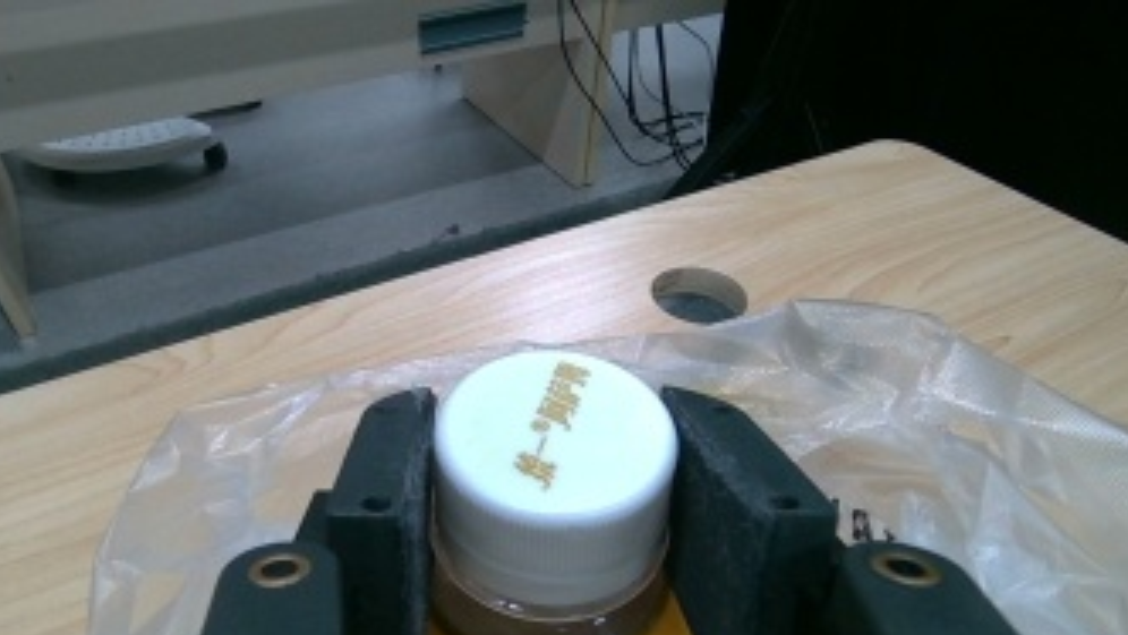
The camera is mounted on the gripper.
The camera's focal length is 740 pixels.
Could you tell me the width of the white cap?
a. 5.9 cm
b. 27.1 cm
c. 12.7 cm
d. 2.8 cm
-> d
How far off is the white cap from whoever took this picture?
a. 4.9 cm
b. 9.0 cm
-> b
